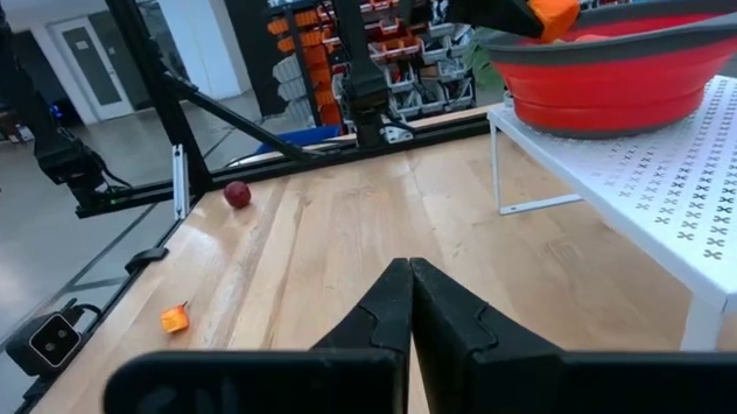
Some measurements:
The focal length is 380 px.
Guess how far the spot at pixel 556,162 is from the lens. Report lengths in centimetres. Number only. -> 28.1
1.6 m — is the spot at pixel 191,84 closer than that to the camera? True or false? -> true
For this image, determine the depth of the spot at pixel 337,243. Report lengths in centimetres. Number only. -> 50.7
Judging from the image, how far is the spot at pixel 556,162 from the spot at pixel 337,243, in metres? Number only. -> 0.301
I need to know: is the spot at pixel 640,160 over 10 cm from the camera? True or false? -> true
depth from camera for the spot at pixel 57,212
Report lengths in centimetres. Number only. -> 351.8
